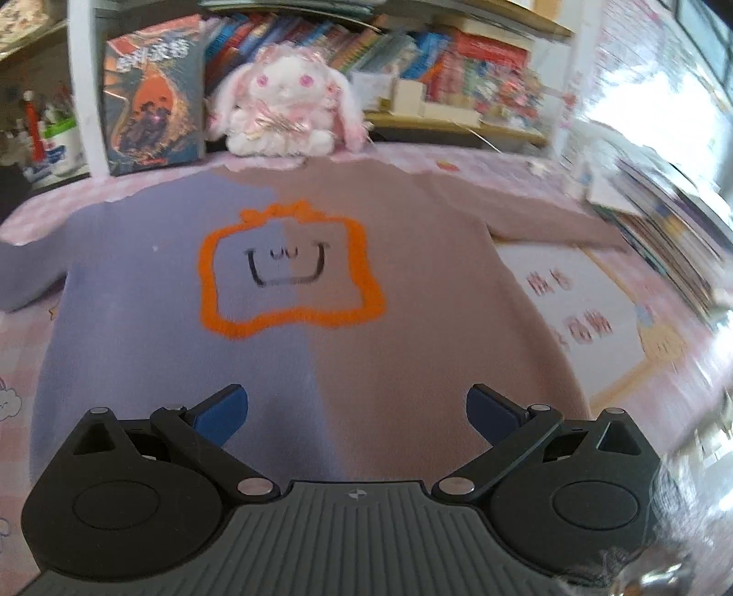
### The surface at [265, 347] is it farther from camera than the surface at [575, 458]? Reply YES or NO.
YES

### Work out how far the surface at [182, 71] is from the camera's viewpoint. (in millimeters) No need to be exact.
Depth: 338 millimeters.

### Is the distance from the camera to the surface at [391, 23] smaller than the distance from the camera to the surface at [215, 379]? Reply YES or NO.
NO

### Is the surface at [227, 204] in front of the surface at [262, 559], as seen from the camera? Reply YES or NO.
NO

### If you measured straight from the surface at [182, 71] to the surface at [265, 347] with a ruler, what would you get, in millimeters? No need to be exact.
The distance is about 412 millimeters.

